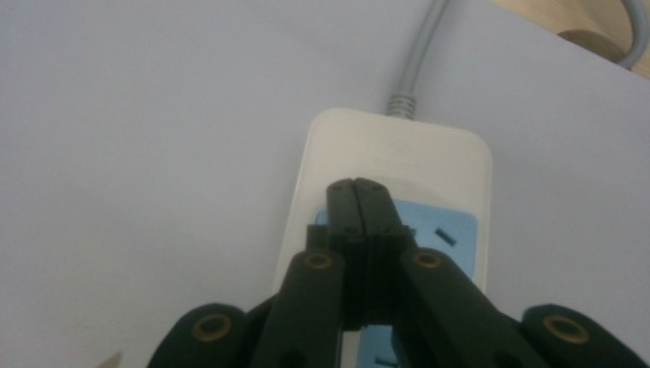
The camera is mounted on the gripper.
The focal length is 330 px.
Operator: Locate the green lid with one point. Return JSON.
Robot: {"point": null}
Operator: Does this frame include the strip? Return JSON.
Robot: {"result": true}
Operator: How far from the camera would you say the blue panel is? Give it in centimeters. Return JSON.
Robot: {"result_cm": 11.9}
